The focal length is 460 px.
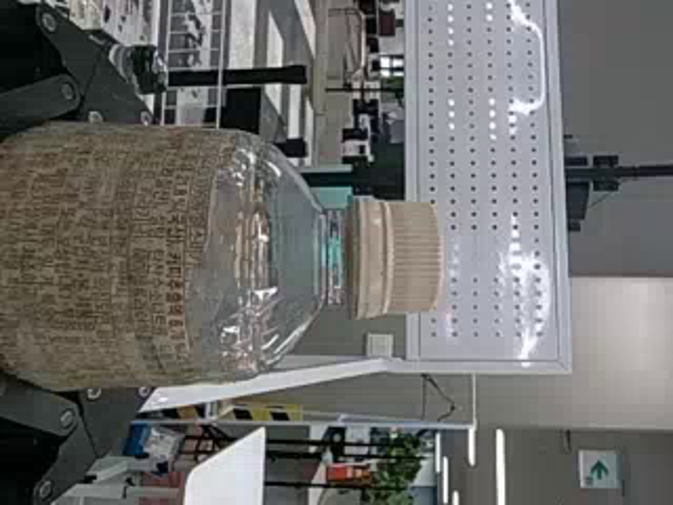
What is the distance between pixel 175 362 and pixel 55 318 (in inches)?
0.97

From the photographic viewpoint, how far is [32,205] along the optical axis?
0.092 metres

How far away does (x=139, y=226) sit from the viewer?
0.091m

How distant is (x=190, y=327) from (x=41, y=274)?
3.0cm

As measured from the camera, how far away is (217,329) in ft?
0.317

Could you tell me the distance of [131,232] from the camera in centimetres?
9.1

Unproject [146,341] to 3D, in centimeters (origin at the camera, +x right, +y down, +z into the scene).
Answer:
(-3.9, 1.8, 9.4)

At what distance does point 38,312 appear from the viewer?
3.62 inches

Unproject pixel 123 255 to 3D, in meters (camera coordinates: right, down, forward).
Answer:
(-0.042, 0.001, 0.090)

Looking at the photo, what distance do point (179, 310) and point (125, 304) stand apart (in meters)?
0.011

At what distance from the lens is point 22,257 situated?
91mm

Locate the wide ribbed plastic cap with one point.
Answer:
(394, 259)

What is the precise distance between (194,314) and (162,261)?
1.2 centimetres

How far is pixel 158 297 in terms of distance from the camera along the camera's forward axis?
0.091 metres

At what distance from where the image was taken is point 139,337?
93 mm
